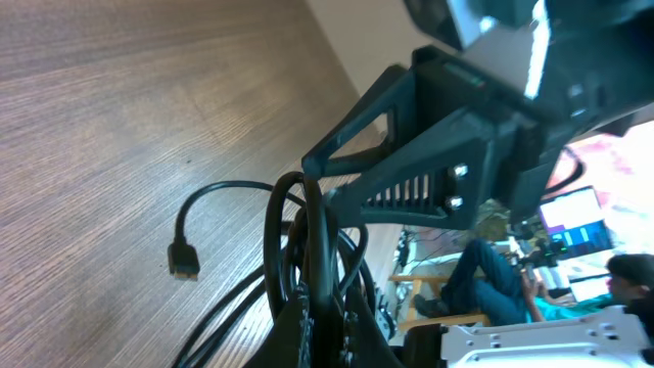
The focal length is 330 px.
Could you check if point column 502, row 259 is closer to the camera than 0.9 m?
nope
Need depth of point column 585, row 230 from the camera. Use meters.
2.134 m from the camera.
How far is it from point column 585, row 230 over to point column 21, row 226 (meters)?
It comes to 2.695 m.
